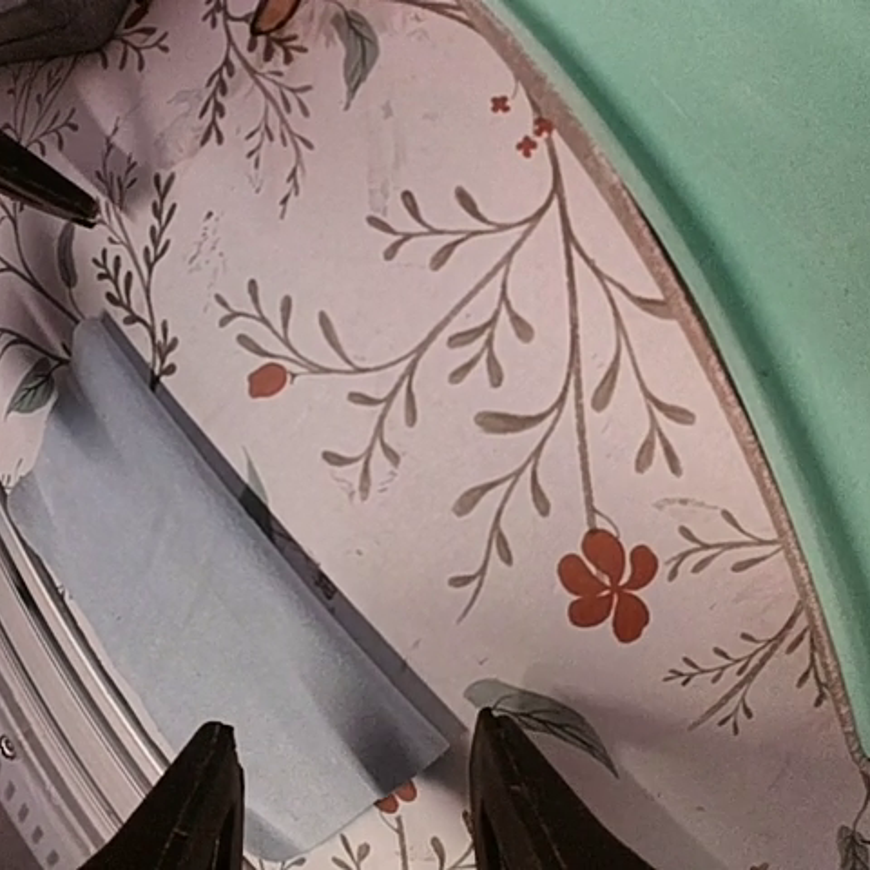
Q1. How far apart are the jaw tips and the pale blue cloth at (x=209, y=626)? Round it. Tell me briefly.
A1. 6 cm away.

